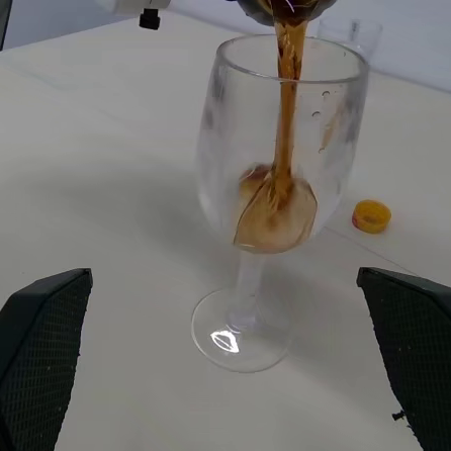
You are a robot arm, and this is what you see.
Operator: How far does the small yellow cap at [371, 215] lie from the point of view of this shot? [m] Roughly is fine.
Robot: 0.34 meters
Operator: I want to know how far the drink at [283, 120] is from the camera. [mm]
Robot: 142 millimeters
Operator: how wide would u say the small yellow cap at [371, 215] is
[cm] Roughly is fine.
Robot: 3 centimeters
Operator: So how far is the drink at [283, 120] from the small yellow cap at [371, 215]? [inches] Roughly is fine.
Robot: 9 inches
